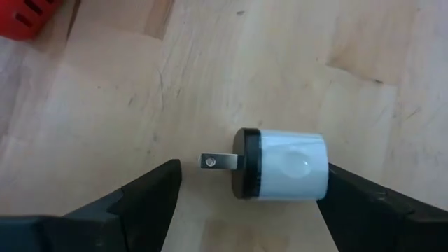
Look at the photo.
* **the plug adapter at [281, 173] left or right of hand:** Right
